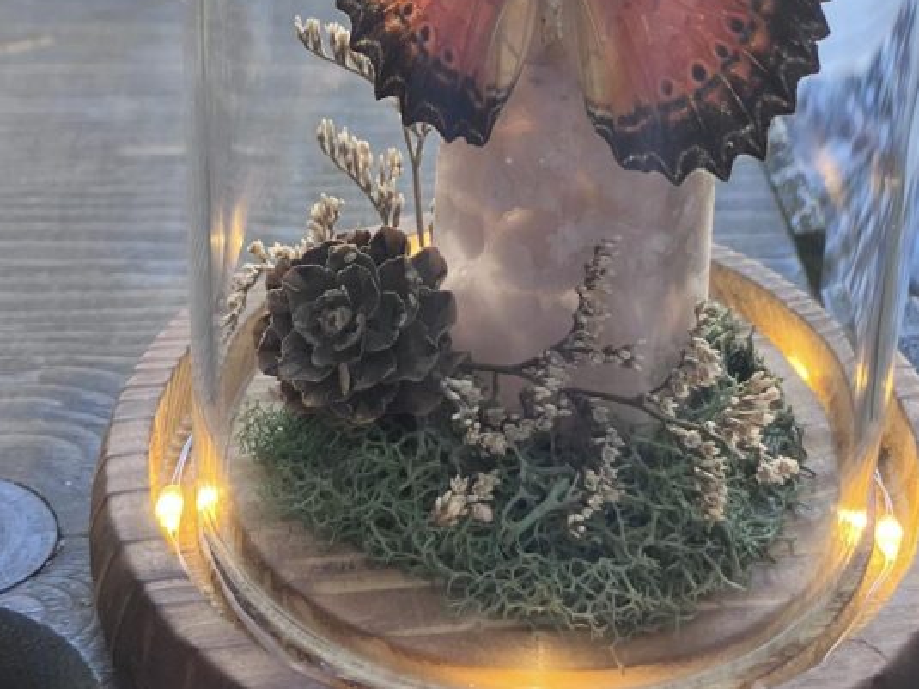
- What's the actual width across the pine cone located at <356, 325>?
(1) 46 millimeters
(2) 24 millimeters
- 2
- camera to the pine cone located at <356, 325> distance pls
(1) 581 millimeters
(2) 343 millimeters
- 2
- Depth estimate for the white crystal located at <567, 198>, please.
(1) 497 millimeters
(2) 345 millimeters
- 2
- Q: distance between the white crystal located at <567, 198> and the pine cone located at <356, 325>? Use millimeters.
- 29 millimeters
